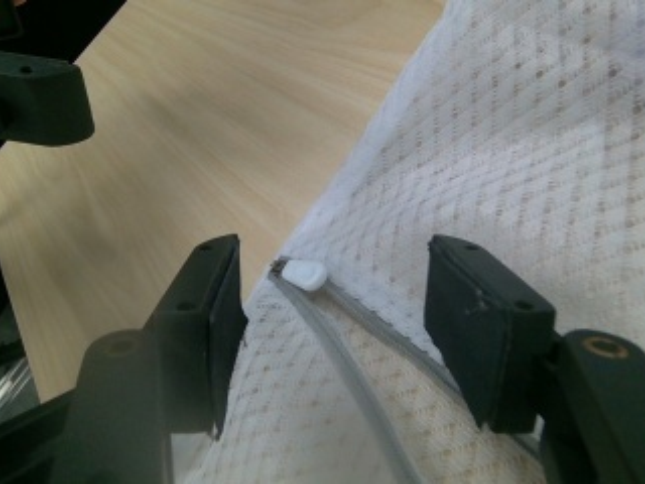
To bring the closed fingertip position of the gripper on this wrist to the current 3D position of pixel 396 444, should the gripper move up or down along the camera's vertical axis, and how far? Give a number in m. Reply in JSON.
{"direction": "down", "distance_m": 0.052}

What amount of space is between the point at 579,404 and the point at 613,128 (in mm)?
103

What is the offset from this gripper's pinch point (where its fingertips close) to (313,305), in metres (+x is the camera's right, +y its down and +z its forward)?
(-0.005, 0.016, 0.046)

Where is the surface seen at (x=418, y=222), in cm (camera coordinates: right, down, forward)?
(3.1, -0.6, 14.7)

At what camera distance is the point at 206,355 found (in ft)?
0.228

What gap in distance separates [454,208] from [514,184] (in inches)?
0.73

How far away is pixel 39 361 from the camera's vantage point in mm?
218

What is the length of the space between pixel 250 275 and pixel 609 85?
0.137 metres

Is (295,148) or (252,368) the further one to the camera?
(295,148)

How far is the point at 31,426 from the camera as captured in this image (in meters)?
0.059

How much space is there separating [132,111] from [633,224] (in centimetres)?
26.8

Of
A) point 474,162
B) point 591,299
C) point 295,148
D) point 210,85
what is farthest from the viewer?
point 210,85

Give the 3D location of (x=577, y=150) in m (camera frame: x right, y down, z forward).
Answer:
(0.075, -0.027, 0.133)

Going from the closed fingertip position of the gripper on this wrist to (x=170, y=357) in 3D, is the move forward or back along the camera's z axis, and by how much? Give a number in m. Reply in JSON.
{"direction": "back", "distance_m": 0.044}

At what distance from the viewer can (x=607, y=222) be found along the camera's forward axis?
0.396 feet

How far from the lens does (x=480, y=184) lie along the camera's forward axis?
0.140m

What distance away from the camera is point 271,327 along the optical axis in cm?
16.1

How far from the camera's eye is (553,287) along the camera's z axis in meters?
0.120

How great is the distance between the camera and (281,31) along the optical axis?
0.774ft

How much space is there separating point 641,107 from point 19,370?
160.6 cm

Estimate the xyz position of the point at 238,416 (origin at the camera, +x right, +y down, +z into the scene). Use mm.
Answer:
(-30, 61, 152)

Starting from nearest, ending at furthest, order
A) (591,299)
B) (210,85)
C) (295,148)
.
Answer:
(591,299), (295,148), (210,85)

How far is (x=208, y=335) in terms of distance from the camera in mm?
69

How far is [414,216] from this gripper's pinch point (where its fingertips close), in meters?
0.048

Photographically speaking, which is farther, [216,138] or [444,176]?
[216,138]

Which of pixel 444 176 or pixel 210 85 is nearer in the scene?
pixel 444 176

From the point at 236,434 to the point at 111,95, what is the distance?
251 mm
